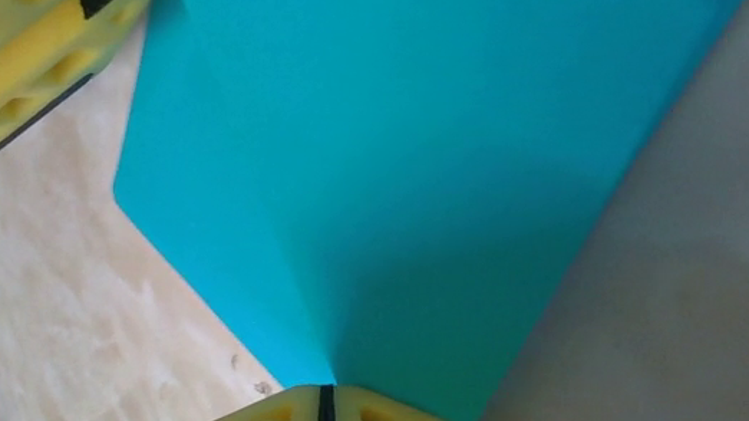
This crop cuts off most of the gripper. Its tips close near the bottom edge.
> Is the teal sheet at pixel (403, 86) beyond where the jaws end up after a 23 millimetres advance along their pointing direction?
no
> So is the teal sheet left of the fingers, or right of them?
right
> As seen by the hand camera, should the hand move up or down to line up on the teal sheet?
up
